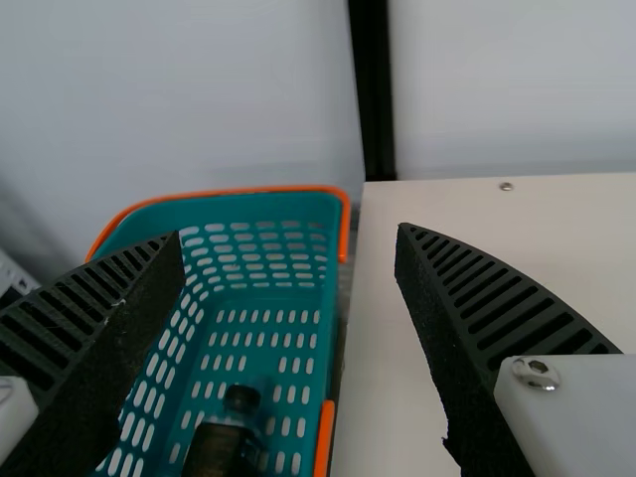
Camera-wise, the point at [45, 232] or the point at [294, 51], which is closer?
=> point at [294, 51]
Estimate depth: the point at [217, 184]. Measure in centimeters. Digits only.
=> 61.6
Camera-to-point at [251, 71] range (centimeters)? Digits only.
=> 47.2
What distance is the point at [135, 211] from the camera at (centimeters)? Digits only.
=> 45.7
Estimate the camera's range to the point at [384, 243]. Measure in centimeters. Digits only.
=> 42.8
